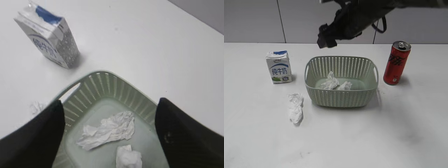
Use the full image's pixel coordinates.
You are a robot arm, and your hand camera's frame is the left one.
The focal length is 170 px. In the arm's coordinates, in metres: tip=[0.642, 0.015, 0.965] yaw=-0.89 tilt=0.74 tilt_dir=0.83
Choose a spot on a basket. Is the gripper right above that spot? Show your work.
Basket: at (105, 84)
Where the gripper would land: (123, 124)
Error right in the picture ~ -0.023 m
Error up in the picture ~ 0.056 m
Picture right, in the arm's axes = (cos(yaw), sin(yaw)) = (cos(-0.89), sin(-0.89)) = (0.629, -0.777)
Picture up, in the arm's axes = (-sin(yaw), cos(yaw)) = (0.777, 0.629)
Move = error right * picture right + error up * picture up = -0.023 * (0.629, -0.777) + 0.056 * (0.777, 0.629) = (0.029, 0.053) m
Target = tip + move = (0.642, 0.015) + (0.029, 0.053) = (0.671, 0.068) m
Distance to move = sqrt(0.029**2 + 0.053**2) = 0.060 m
Lined up (within 0.02 m)? 0.060 >= 0.02, so no
